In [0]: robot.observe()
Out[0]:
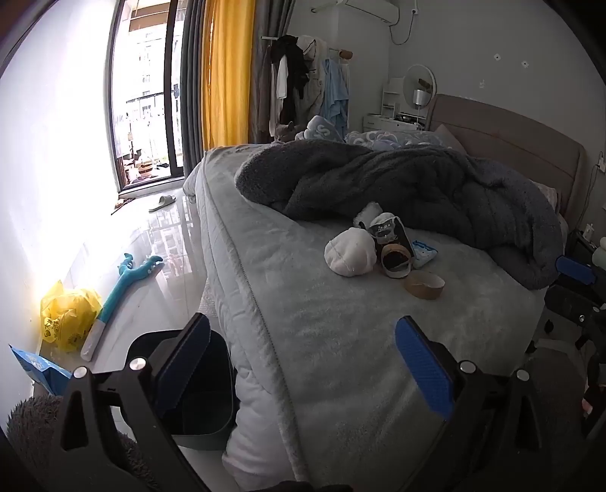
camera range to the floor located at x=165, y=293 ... 33 in
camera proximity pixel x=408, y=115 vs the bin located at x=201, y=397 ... The bin located at x=201, y=397
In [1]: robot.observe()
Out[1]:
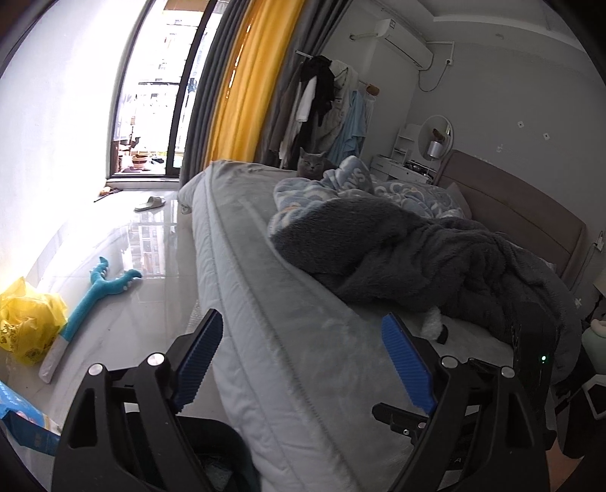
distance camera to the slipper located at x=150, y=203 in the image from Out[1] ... 54 in
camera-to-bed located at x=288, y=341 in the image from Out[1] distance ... 11 in
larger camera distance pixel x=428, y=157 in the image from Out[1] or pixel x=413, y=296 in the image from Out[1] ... Pixel x=428, y=157 in the image from Out[1]
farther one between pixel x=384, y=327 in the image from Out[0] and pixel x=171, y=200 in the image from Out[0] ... Pixel x=171, y=200 in the image from Out[0]
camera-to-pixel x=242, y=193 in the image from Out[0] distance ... 20 in
